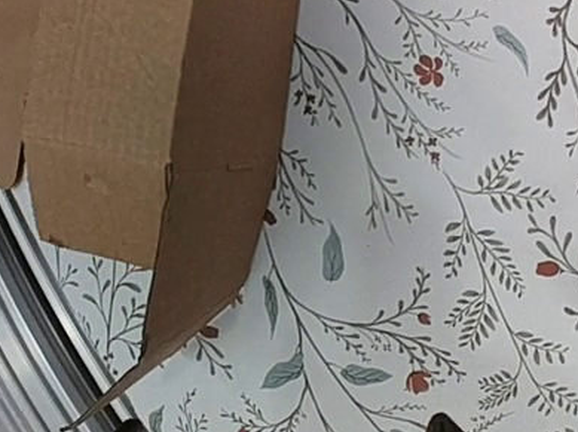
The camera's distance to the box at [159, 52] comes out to 14 centimetres.
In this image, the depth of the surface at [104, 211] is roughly 15 centimetres.
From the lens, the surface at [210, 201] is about 18 centimetres away.
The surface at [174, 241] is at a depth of 16 centimetres.
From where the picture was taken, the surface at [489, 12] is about 20 centimetres away.
